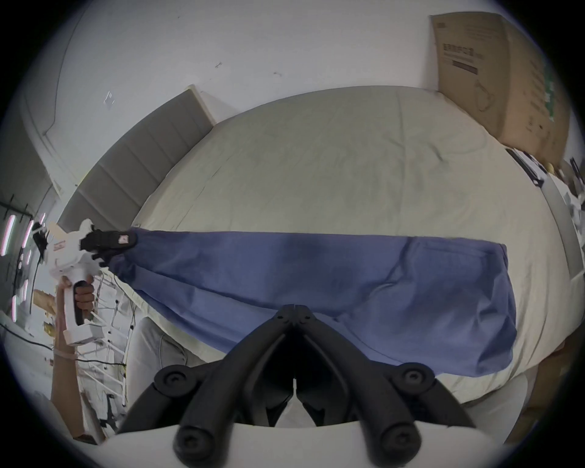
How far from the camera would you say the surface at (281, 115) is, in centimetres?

around 60.7 cm

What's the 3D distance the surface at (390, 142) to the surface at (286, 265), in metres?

around 0.346 m

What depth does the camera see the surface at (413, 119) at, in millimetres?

around 351 mm

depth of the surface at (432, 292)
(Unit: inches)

around 5.7 in

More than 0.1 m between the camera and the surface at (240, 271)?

yes

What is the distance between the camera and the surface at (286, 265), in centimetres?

around 23.1 cm

